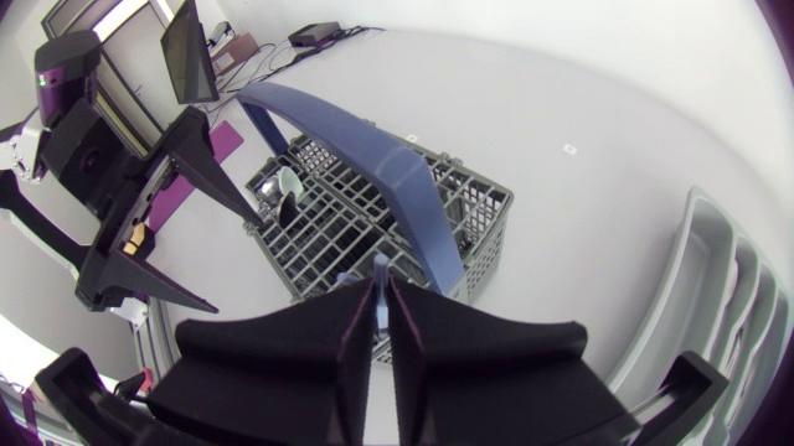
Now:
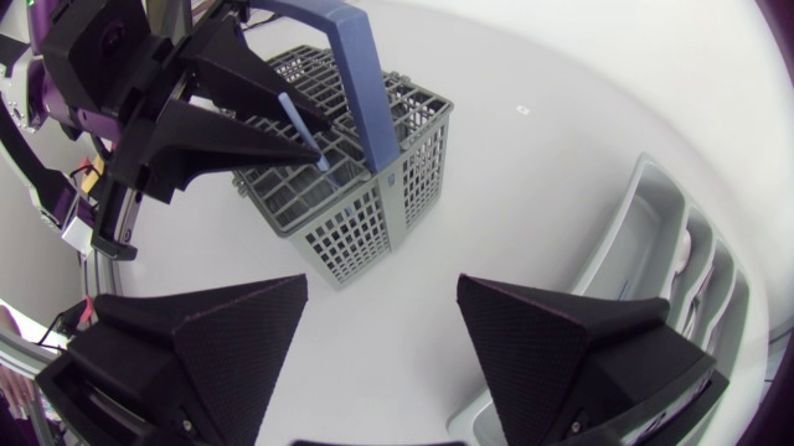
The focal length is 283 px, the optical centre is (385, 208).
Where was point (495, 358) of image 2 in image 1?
on the gripper
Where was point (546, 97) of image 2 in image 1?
[591, 127]
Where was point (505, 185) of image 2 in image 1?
[562, 243]
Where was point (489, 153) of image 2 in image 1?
[543, 207]
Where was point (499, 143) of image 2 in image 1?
[552, 193]
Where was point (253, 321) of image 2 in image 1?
on the gripper
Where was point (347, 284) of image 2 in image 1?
hidden
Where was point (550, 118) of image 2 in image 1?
[598, 153]
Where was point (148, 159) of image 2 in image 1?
moved
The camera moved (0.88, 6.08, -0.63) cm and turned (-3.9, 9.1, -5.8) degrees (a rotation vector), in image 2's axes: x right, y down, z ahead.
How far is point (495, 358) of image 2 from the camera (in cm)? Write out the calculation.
In image 1: it moves with the camera, so can't triangulate
Depth ≈ 7.5 cm
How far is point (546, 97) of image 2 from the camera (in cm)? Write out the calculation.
In image 1: (591, 127)
Lens distortion: too large to triangulate
Depth ≈ 37.3 cm
